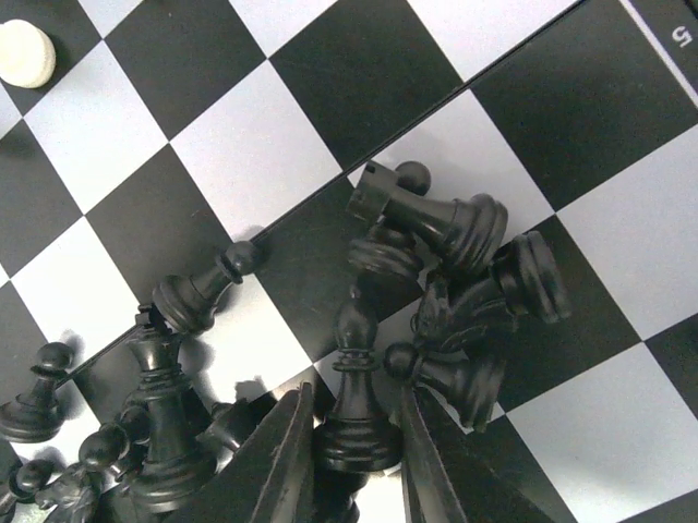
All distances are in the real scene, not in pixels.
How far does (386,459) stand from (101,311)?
83 mm

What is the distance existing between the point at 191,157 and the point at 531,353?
0.090m

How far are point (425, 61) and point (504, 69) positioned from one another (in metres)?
0.016

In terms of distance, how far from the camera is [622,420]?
88 mm

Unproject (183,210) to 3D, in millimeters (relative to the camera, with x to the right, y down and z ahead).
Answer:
(-40, -13, 105)

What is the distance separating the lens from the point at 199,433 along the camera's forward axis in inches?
4.19

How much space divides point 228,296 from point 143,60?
2.43 inches

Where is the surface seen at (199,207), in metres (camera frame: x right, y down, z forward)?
(-0.035, -0.013, 0.104)

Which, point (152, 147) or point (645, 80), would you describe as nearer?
point (645, 80)

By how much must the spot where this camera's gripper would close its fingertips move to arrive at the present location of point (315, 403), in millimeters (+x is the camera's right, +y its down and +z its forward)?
(-10, 0, 6)

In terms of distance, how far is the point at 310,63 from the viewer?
0.095 meters

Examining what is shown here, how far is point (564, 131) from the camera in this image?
0.086 meters

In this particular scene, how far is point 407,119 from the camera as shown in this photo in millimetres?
92

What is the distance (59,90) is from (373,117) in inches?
3.26

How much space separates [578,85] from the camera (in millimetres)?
84

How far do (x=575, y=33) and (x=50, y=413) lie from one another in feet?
0.500

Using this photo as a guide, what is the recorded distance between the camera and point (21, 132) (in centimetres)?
11.3

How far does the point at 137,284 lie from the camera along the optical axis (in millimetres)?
109

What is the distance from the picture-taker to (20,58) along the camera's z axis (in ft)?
0.339

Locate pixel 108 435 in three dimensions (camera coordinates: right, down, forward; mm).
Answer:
(-52, 38, 93)

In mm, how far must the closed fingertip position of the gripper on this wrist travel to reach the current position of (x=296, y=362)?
18

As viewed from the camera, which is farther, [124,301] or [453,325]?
[124,301]

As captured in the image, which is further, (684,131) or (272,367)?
(272,367)

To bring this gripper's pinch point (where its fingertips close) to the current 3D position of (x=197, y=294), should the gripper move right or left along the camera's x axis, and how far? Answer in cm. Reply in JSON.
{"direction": "left", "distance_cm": 3.5}

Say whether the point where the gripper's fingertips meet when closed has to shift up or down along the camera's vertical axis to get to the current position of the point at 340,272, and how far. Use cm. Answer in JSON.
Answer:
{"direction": "up", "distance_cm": 3.1}
